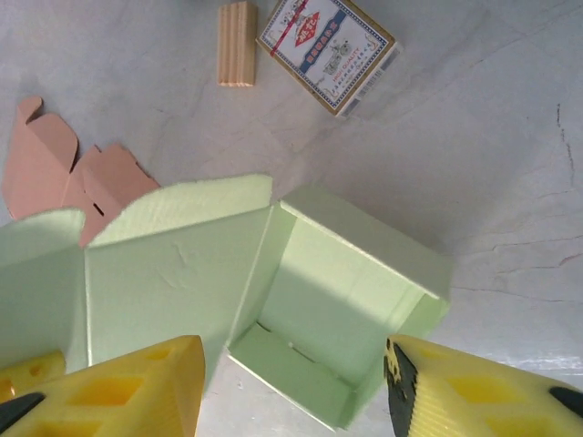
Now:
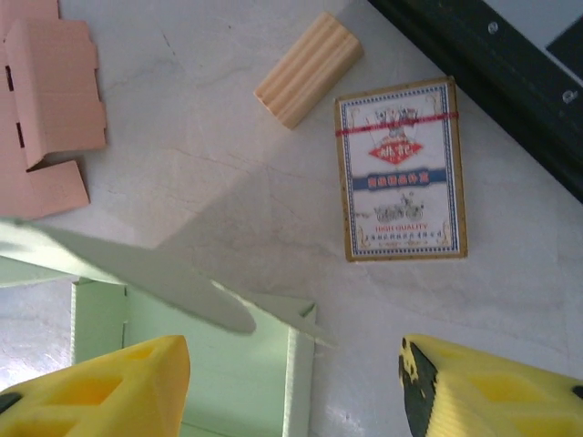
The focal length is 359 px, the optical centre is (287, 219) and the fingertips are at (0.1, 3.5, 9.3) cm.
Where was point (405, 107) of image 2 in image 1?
[293, 3]
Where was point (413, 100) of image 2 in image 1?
out of view
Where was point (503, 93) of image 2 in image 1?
out of view
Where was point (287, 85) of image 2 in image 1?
[229, 60]
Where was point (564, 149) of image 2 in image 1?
out of view
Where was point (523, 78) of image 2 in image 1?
out of view
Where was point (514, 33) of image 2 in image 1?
out of view
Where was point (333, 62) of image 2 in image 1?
[242, 23]
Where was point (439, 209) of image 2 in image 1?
[356, 32]
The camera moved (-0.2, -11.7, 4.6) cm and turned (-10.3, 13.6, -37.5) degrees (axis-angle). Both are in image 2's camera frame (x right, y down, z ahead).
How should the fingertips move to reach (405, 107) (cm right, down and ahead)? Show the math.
In image 1: (293, 3)
Lens distortion: small
With the camera's turn undone = (293, 3) rotated by (10.3, -13.6, 37.5) degrees = (376, -57)
Parallax in y = -57 − 107 = -164 px
Pixels from centre = -57 − 219 = -276 px
Depth = (focal length × move down − pixels from centre × move ahead) ÷ parallax = (359 × (-11.7) − (-276) × 4.6) ÷ (-164) = (-4200.3 − (-1269.6)) ÷ (-164) = -2930.7 ÷ (-164) = 17.9 cm
Right of the camera = (x − centre x) × depth ÷ focal length = (405 − 287) × 17.9 ÷ 359 = 5.9 cm
Down from the camera = (y − centre y) × depth ÷ focal length = (107 − 219) × 17.9 ÷ 359 = -5.6 cm
From the fingertips = (right, down, depth) − fingertips = (5.9, -5.6, 17.9) − (0.1, 3.5, 9.3) = (5.8, -9.1, 8.6) cm
Between the fingers? no
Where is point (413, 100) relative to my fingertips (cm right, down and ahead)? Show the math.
In image 1: out of view, so can't triangulate
Depth by eye ≈ 17.5 cm
Right of the camera = (x − centre x) × depth ÷ focal length = (413 − 287) × 17.5 ÷ 359 = 6.1 cm
Down from the camera = (y − centre y) × depth ÷ focal length = (100 − 219) × 17.5 ÷ 359 = -5.8 cm
From the fingertips = (right, down, depth) − fingertips = (6.1, -5.8, 17.5) − (0.1, 3.5, 9.3) = (6.0, -9.3, 8.2) cm
Between the fingers? no
